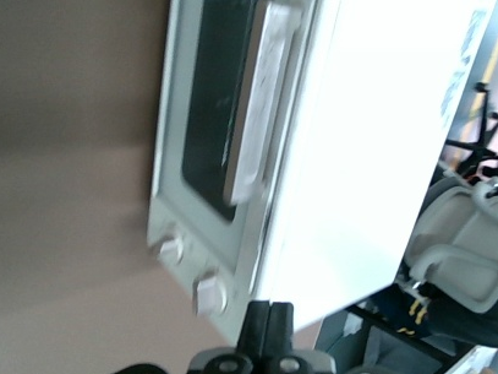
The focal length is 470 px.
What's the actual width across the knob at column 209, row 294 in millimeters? approx. 28mm
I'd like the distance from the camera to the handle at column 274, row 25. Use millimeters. approx. 276mm
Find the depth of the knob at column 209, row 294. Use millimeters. approx. 392mm
